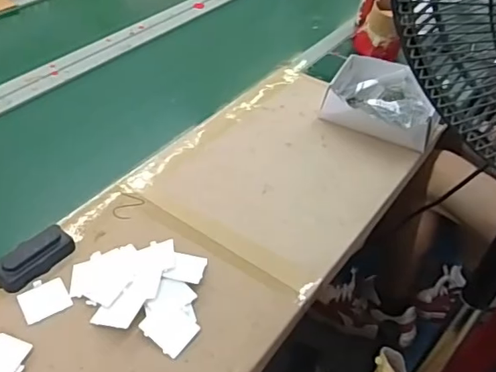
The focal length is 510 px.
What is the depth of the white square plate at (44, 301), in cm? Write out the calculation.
Edges: (21, 311), (67, 290)
Real span: about 6.3 cm
Span in the image = sqrt((67 - 21)^2 + (311 - 290)^2) = 51 px
Depth = focal length * real span / span in the image = 510 * 6.3 / 51 = 63.0 cm
